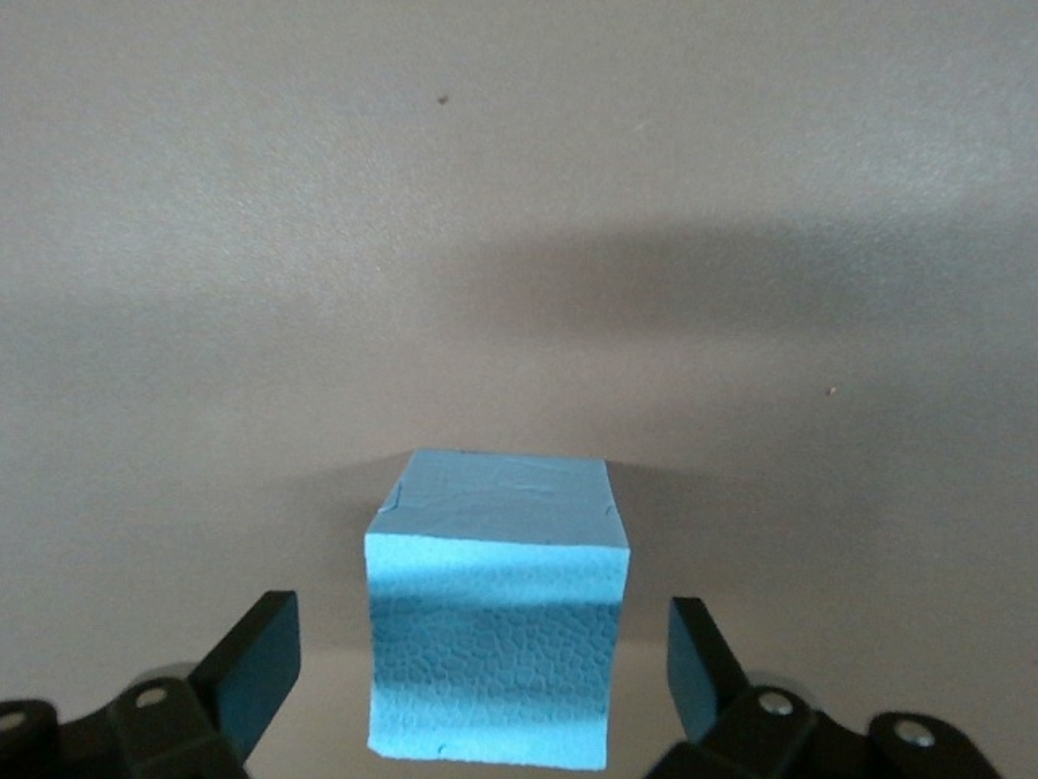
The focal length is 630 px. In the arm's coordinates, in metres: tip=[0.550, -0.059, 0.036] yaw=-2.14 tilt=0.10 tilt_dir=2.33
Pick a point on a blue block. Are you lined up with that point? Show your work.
Blue block: at (490, 641)
Where the gripper would land: (484, 634)
Gap right in the picture ≈ 0.004 m
Gap up in the picture ≈ 0.013 m
Picture right, in the arm's axes = (cos(yaw), sin(yaw)) = (cos(-2.14), sin(-2.14)) = (-0.539, -0.842)
Picture up, in the arm's axes = (-sin(yaw), cos(yaw)) = (0.842, -0.539)
Move = gap right * picture right + gap up * picture up = 0.004 * (-0.539, -0.842) + 0.013 * (0.842, -0.539) = (0.009, -0.010) m
Goal = tip + move = (0.550, -0.059) + (0.009, -0.010) = (0.559, -0.069) m
Length of the move = sqrt(0.009^2 + (-0.010)^2) = 0.013 m
Lined up (within 0.02 m)? 0.013 < 0.02, so yes
